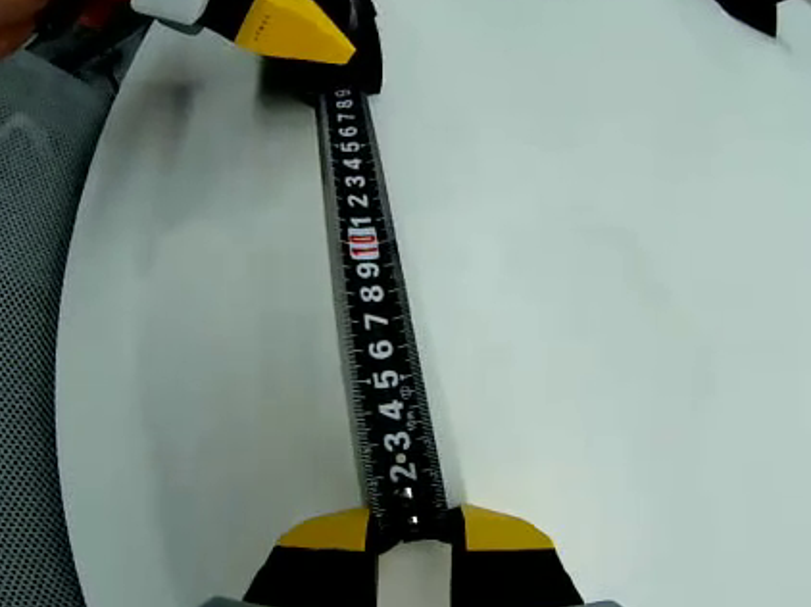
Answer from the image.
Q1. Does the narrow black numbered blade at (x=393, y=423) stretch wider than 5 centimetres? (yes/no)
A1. no

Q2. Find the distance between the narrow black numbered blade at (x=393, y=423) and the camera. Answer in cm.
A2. 11.4

